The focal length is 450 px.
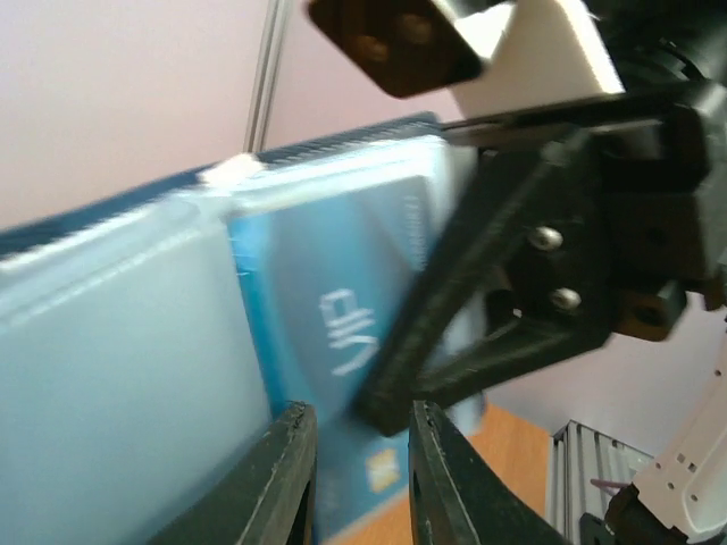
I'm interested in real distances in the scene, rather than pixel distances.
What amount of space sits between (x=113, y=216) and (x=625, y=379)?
83.1 cm

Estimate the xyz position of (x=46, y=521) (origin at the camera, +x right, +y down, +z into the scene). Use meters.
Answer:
(-0.048, 0.039, 0.067)

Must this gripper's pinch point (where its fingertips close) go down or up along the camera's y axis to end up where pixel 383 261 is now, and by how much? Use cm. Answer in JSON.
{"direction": "up", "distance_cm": 3.6}

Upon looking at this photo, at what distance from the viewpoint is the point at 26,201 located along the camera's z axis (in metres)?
0.53

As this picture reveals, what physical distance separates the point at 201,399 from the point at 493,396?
2.673 feet

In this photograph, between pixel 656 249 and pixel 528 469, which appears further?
pixel 528 469

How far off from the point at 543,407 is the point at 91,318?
33.15 inches

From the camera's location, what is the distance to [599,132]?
11.2 cm

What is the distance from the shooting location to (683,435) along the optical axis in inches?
15.67

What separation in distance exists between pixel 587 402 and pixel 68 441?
0.84m

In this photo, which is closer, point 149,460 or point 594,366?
point 149,460

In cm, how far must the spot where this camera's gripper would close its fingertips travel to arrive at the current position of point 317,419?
1.1

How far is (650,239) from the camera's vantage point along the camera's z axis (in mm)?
115

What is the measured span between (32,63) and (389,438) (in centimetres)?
58.4

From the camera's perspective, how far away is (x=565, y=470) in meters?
0.67

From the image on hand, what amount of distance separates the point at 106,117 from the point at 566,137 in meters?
0.64

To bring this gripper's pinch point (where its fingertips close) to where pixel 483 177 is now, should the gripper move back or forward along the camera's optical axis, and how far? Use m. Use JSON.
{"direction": "forward", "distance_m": 0.019}

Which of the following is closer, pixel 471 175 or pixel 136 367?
pixel 136 367

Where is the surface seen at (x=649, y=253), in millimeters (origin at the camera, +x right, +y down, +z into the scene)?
(77, -4, 117)

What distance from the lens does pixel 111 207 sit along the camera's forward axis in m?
0.07

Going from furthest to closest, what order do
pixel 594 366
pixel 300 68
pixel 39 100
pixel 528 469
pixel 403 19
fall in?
pixel 300 68 → pixel 594 366 → pixel 528 469 → pixel 39 100 → pixel 403 19

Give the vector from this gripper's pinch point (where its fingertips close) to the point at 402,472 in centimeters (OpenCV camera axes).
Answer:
(1.1, 2.0, 2.1)

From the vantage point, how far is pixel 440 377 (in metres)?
0.11

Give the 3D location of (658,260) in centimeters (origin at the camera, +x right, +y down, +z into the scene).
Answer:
(7.9, -0.2, 11.7)

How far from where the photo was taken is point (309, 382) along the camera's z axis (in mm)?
97

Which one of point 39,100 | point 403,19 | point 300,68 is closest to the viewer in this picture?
point 403,19

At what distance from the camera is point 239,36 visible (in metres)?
0.73
